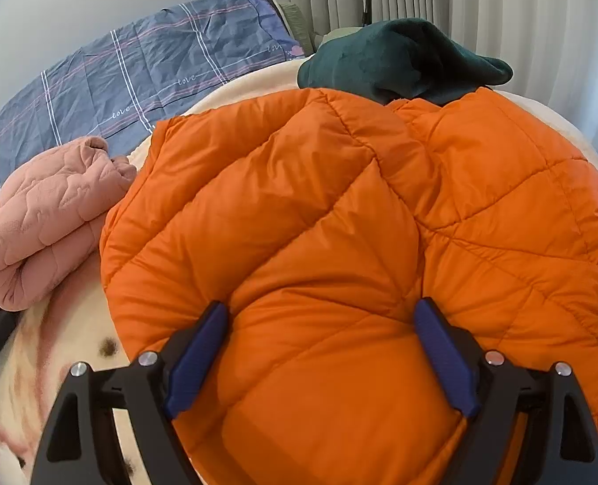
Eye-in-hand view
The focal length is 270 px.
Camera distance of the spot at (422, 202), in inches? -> About 4.8 in.
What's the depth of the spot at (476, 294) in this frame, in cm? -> About 9.7 cm from the camera.
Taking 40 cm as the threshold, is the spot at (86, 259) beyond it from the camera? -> Nope.
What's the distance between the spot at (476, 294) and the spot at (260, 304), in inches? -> I get 3.6 in.
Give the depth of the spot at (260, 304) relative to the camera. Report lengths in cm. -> The depth is 10.8 cm.
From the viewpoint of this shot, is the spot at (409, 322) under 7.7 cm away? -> Nope.
